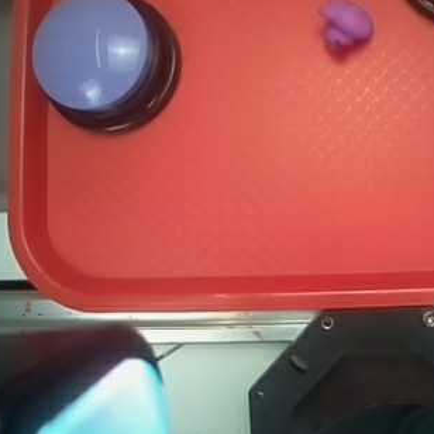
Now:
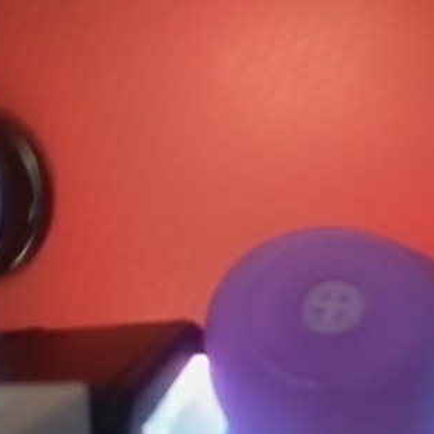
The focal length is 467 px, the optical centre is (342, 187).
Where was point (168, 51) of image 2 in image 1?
[295, 30]
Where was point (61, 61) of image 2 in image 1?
[217, 6]
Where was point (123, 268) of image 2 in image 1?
[194, 166]
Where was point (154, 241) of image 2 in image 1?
[226, 156]
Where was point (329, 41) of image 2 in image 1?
[407, 68]
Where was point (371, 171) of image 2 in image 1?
[402, 168]
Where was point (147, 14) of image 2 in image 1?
[291, 1]
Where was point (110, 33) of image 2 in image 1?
[260, 2]
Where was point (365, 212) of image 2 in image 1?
[387, 196]
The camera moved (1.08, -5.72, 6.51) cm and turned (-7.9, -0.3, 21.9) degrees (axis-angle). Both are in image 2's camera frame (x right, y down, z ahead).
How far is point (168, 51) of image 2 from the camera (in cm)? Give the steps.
Same point in image 1: (295, 30)
Lens distortion: small
Corrected for the turn = (295, 30) rotated by (7.9, 0.3, -21.9) degrees = (224, -13)
Shift in y = -13 - 51 = -64 px
Pixels from centre = -13 - 187 = -200 px
Depth = (focal length * move down - pixels from centre * move ahead) / shift = (467 * (-5.72) - (-200) * 6.51) / (-64) = (-2671.24 - (-1302)) / (-64) = -1369.24 / (-64) = 21.4 cm
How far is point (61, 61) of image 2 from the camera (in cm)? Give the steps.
Same point in image 1: (217, 6)
Lens distortion: too large to triangulate
Estimated depth ~ 22.0 cm
